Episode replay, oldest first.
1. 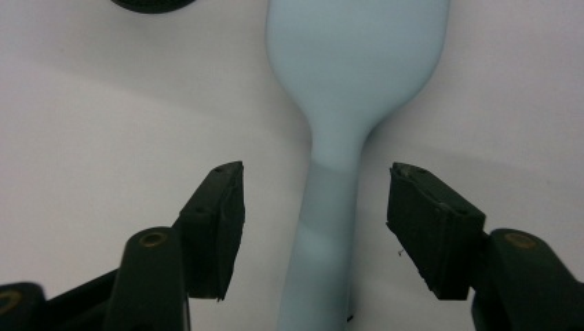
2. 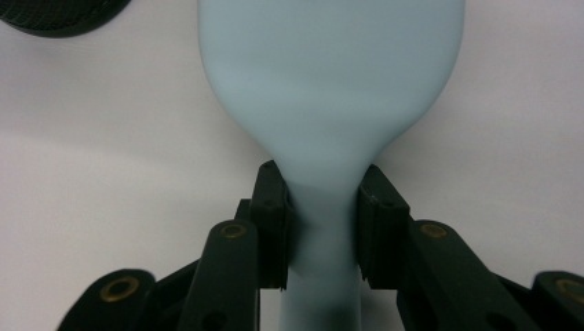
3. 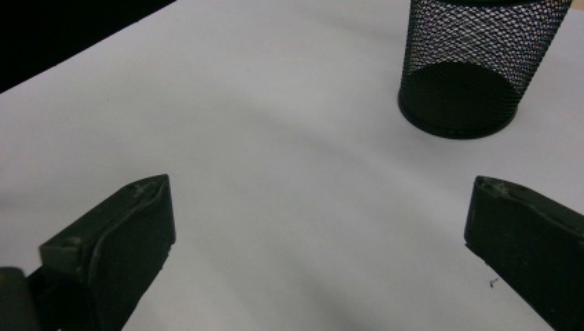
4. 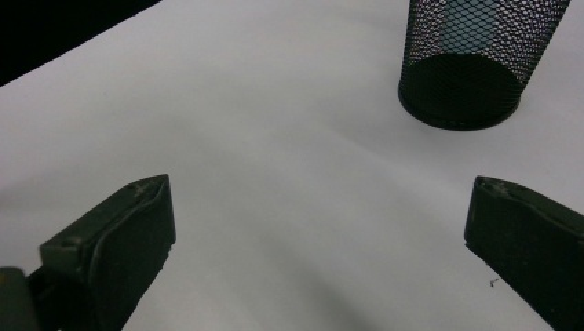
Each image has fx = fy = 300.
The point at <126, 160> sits 25.2 cm from the camera.
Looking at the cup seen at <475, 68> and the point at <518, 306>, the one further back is the cup seen at <475, 68>.
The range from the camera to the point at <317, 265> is 16.8 cm.
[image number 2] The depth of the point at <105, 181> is 12.3 cm.
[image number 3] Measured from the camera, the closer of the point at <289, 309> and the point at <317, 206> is the point at <289, 309>.
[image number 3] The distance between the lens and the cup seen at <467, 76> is 17.9 cm.
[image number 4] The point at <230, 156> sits 23.2 cm from the camera.
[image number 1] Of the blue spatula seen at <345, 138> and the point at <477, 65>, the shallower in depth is the blue spatula seen at <345, 138>.
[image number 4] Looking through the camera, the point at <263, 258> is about 17.7 cm away.
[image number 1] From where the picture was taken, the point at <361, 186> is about 14.2 cm away.
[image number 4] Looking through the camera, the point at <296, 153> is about 22.0 cm away.
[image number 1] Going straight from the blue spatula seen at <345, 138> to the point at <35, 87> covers 17.3 cm.
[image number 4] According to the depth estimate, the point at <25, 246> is 21.6 cm from the camera.
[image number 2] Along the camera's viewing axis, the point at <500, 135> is 10.7 cm out.
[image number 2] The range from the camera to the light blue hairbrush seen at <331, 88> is 6.6 cm.
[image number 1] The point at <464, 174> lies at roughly 13.8 cm from the camera.
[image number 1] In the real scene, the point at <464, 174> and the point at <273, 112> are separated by 9.5 cm, point to point.
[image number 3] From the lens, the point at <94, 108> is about 32.0 cm away.
